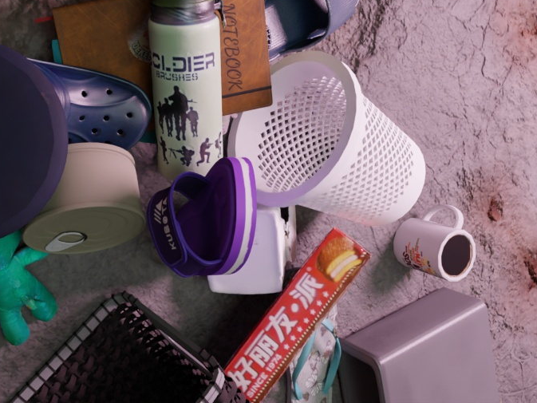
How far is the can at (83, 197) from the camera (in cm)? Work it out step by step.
Endpoints: (25, 228), (144, 227)
True size ≈ 12.7 cm
Apparent size = √((144 - 25)² + (228 - 227)²) = 119 px
Focal length ≈ 730 px
Distance = focal length × true size / apparent size = 730 × 12.7 / 119 = 77.9 cm
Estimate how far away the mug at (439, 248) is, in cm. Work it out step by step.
Endpoints: (392, 243), (475, 243)
True size ≈ 12.1 cm
Apparent size = 475 - 392 = 83 px
Distance = focal length × true size / apparent size = 730 × 12.1 / 83 = 106.4 cm
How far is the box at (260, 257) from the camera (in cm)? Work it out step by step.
Endpoints: (207, 277), (284, 277)
True size ≈ 9.9 cm
Apparent size = 284 - 207 = 77 px
Distance = focal length × true size / apparent size = 730 × 9.9 / 77 = 93.9 cm
